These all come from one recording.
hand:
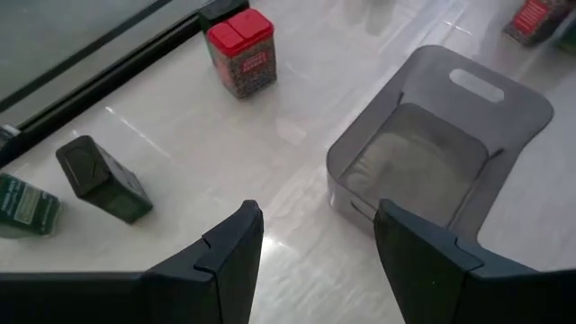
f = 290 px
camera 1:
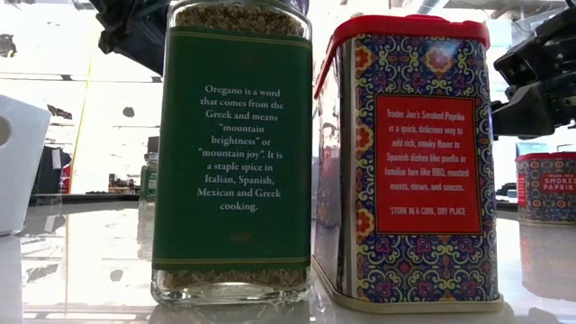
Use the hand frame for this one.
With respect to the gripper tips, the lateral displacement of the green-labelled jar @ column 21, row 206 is 25.5 cm left.
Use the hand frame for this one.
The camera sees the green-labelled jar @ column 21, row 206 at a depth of 26.2 cm.
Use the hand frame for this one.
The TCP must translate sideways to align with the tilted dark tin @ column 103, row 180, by 16.3 cm left.
